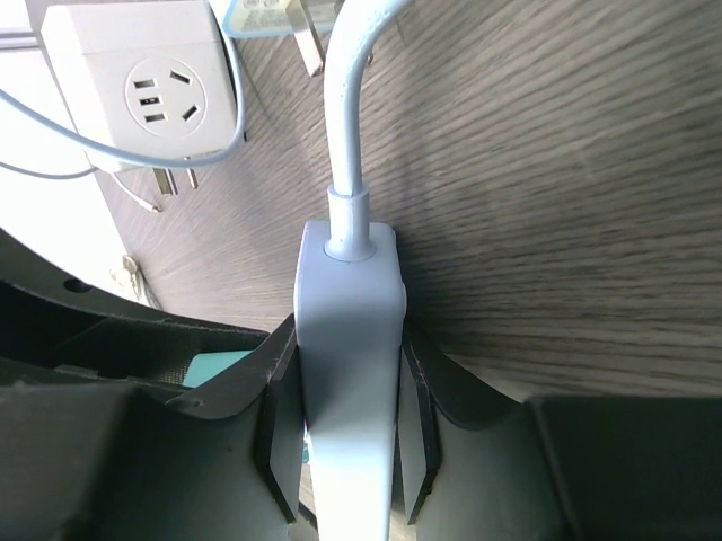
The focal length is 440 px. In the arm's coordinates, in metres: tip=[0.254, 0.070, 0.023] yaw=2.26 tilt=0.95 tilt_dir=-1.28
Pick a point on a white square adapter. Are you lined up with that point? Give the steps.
White square adapter: at (141, 70)
Going straight down, the gripper lands at: (388, 307)
Error right in the image ≈ -0.102 m
Error up in the image ≈ 0.070 m
Image right, in the arm's axes = (cos(yaw), sin(yaw)) = (cos(2.26), sin(2.26)) = (-0.636, 0.772)
Image up, in the arm's axes = (-sin(yaw), cos(yaw)) = (-0.772, -0.636)
Move = error right × image right + error up × image up = -0.102 × (-0.636, 0.772) + 0.070 × (-0.772, -0.636) = (0.011, -0.123) m
Goal = tip + move = (0.254, 0.070) + (0.011, -0.123) = (0.265, -0.053) m
Distance to move = √(0.011² + (-0.123)²) = 0.123 m
Lined up (within 0.02 m)? 0.123 ≥ 0.02, so no
